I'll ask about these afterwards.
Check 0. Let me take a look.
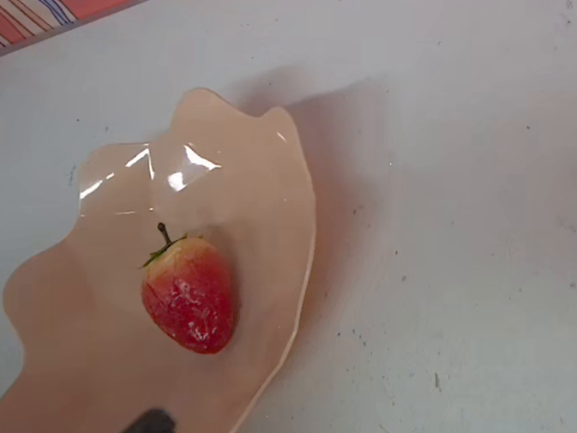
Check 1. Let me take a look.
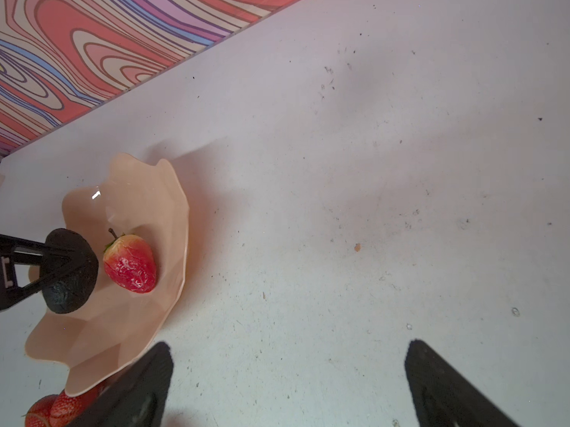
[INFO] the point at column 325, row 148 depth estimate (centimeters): 30.6
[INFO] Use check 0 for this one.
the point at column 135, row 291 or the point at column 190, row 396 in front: point at column 190, row 396
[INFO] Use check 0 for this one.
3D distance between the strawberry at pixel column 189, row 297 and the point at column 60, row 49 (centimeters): 46.6
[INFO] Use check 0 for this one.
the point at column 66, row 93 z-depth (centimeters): 70.3
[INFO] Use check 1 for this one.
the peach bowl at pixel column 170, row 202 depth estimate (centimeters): 33.4
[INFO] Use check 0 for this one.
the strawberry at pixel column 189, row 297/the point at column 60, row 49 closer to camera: strawberry at pixel column 189, row 297
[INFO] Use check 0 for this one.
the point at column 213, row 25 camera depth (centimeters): 60.6
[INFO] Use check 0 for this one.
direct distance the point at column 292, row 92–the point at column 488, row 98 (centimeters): 18.0
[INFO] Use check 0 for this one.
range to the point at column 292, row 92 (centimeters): 49.8
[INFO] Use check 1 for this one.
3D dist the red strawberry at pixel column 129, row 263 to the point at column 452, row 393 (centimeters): 33.2
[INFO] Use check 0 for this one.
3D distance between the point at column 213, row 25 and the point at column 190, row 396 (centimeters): 34.2
